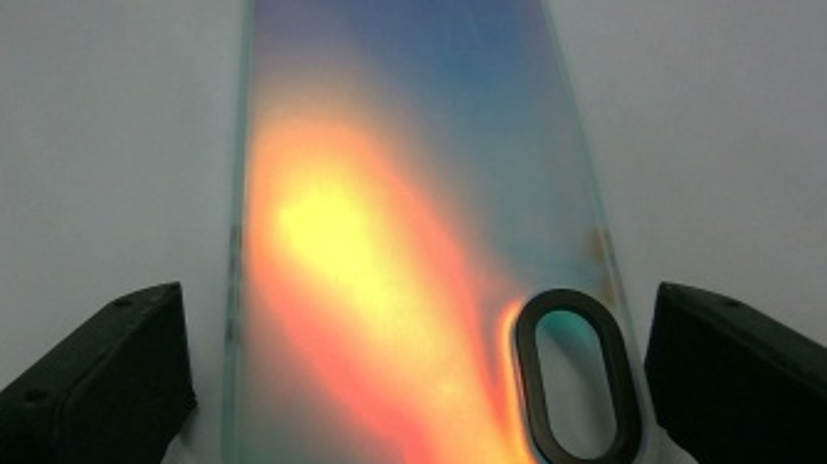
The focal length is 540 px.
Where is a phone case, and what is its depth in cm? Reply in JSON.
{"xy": [428, 351], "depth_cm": 10.7}
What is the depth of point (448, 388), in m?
0.104
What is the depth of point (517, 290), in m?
0.112
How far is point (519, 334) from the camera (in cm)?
10.8
